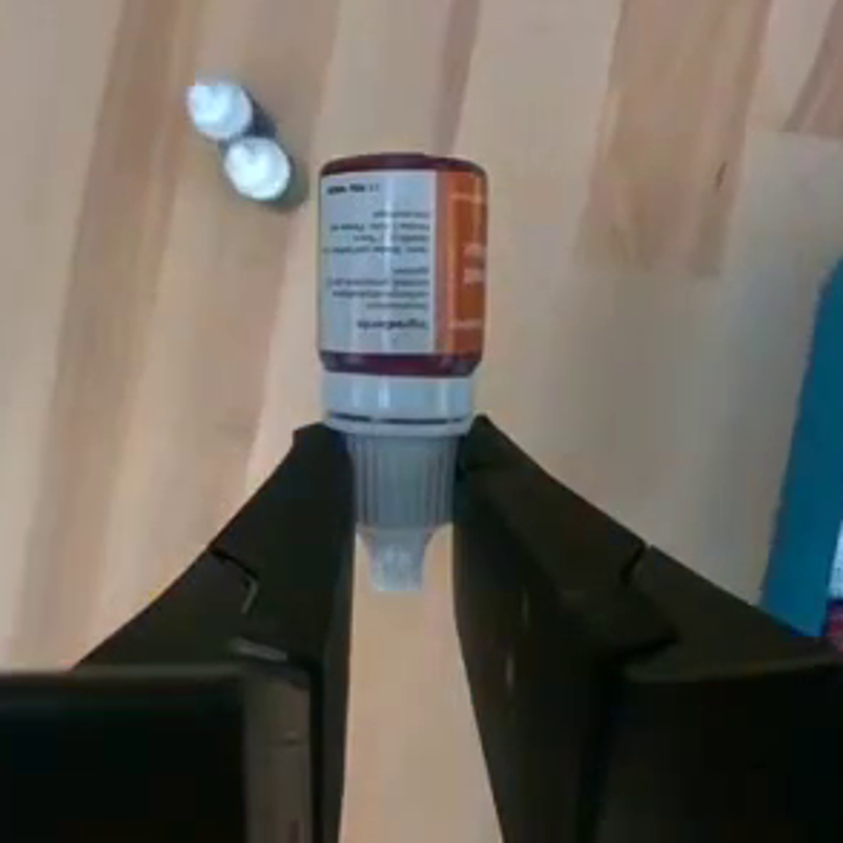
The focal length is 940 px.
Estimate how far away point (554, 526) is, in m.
0.080
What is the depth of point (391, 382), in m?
0.103
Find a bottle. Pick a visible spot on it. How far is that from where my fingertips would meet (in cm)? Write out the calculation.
Where the fingertips would meet: at (415, 484), depth ≈ 10.9 cm
Bottle: at (399, 199), depth ≈ 10.2 cm
Forward = object depth − fingertip depth = 10.2 − 10.9 = -0.7 cm
Right of the fingertips ≈ -0.2 cm
Down from the fingertips ≈ -3.2 cm
Distance = √(forward² + right² + down²) = √((-0.7)² + (-0.2)² + (-3.2)²) = 3.3 cm
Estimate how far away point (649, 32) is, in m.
0.291
